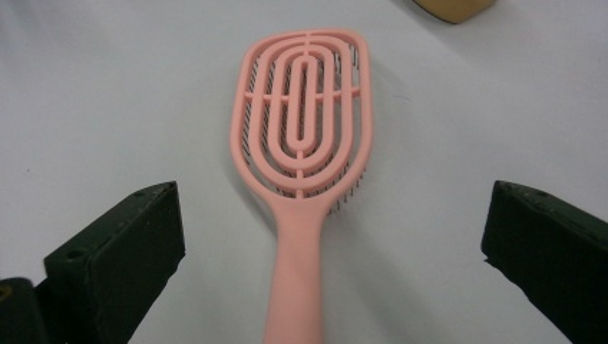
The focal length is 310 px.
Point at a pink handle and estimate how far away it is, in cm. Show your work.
Location: (294, 320)
Edges: (273, 277), (320, 278)
Apparent span = sqrt((320 - 273)^2 + (278 - 277)^2) = 47 px
Real span ≈ 2.1 cm
Distance from the camera = focal length * real span / apparent span = 310 * 2.1 / 47 = 13.9 cm
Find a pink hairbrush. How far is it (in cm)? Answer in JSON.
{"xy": [303, 125], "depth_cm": 16.4}
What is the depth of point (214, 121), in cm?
20.1
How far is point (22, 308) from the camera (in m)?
0.05
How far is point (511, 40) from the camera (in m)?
0.22
